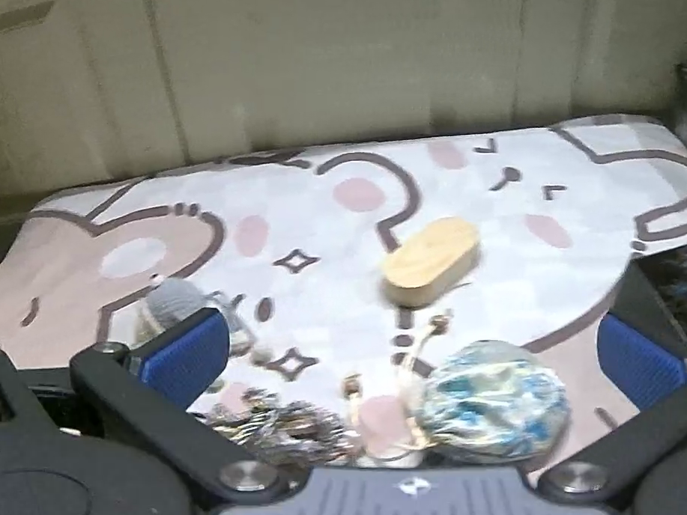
What's the minimum gripper opening that fits around the oval wooden block?
The oval wooden block measures 4.9 cm across.
